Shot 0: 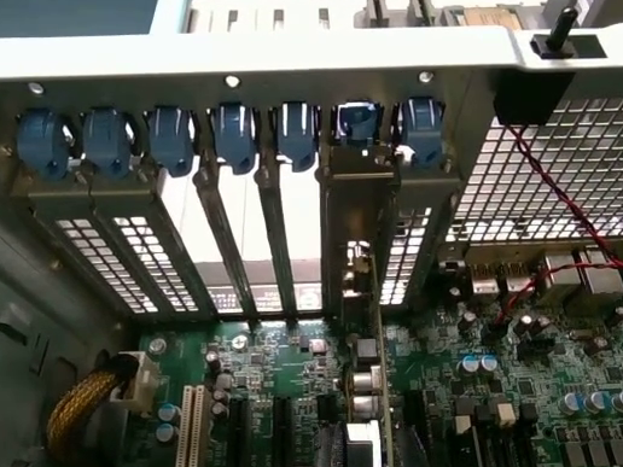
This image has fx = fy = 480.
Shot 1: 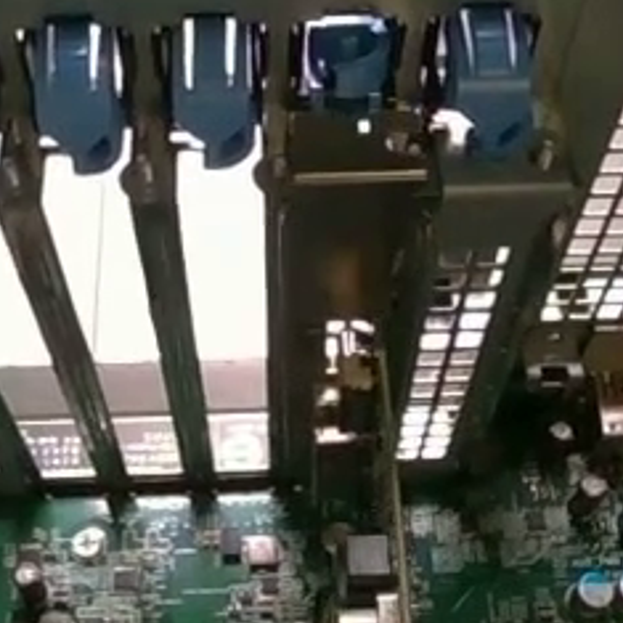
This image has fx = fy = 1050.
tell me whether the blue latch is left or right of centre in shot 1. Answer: right
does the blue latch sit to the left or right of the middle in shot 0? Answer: right
